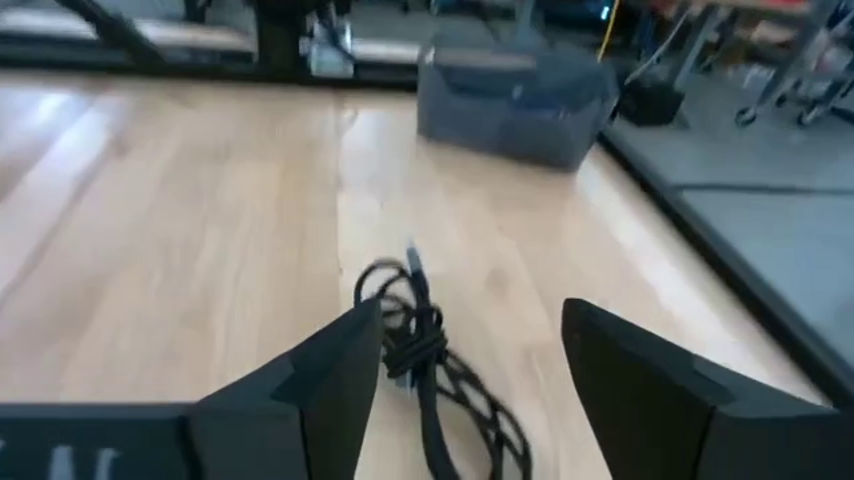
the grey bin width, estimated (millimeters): 118
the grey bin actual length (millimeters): 178
